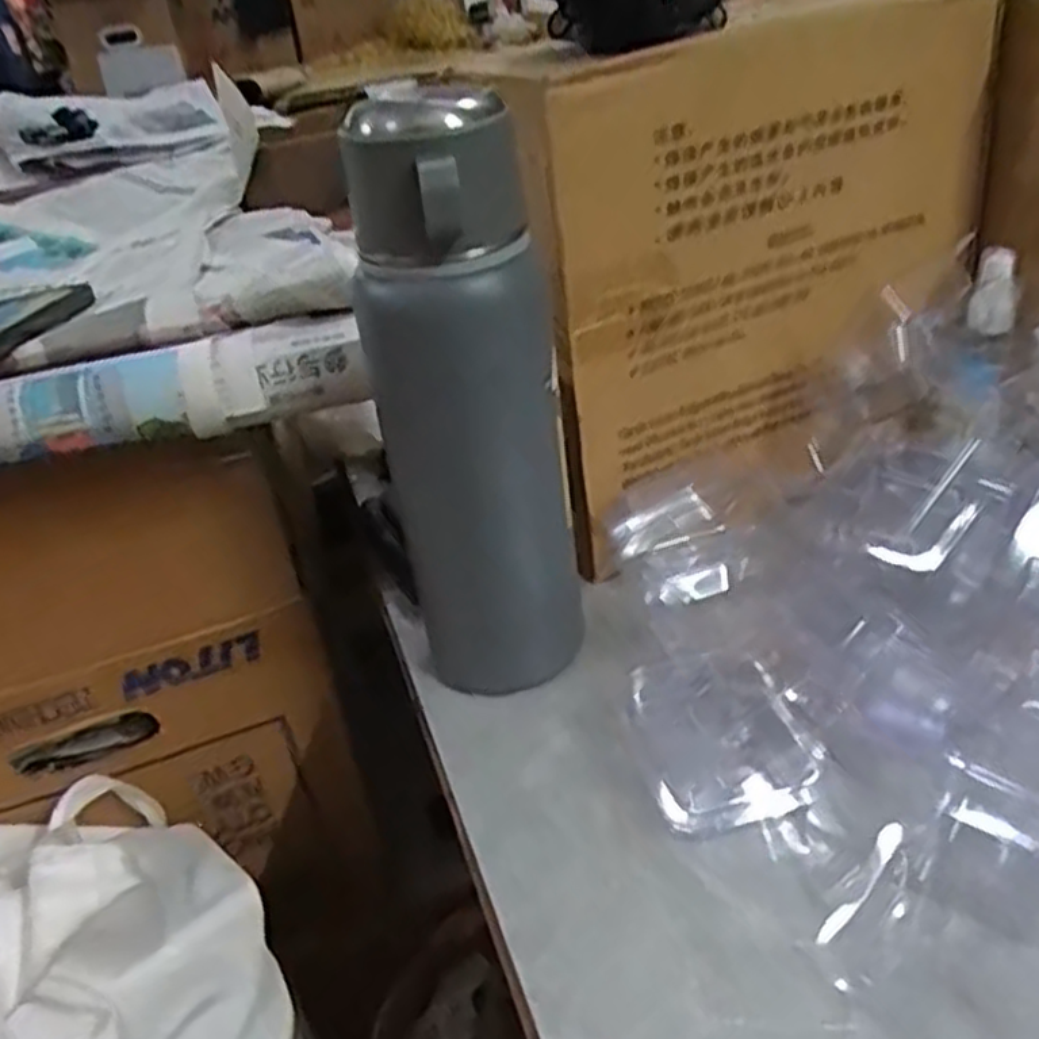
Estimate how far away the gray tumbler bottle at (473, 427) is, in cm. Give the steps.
Opposite edges: (407, 88), (527, 690)
True size: about 27.7 cm
Size in the image = sqrt((527 - 407)^2 + (690 - 88)^2) = 614 px
Focal length: about 950 px
Distance = focal length * true size / size in the image = 950 * 27.7 / 614 = 42.9 cm
